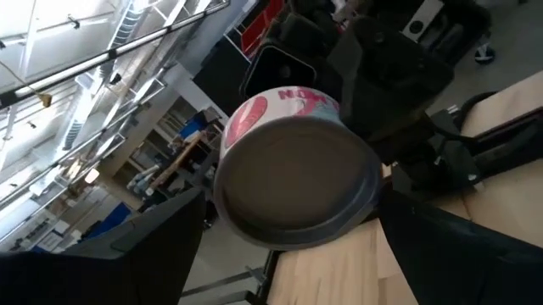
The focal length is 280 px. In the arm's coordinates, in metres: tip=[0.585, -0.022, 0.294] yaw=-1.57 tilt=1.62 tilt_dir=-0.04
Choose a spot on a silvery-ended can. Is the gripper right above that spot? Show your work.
Silvery-ended can: pixel (299, 174)
Going straight down, the gripper lands at: (298, 203)
Offset right in the image ≈ 0.008 m
Offset up in the image ≈ -0.003 m
Image right, in the arm's axes = (cos(yaw), sin(yaw)) = (cos(-1.57), sin(-1.57)) = (0.001, -1.000)
Image up, in the arm's axes = (-sin(yaw), cos(yaw)) = (1.000, 0.001)
Move = offset right * image right + offset up * image up = 0.008 * (0.001, -1.000) + (-0.003) * (1.000, 0.001) = (-0.003, -0.008) m
Target = tip + move = (0.585, -0.022) + (-0.003, -0.008) = (0.582, -0.030) m
Length of the move = sqrt((-0.003)^2 + (-0.008)^2) = 0.009 m
Lined up (within 0.02 m)? 0.009 < 0.02, so yes
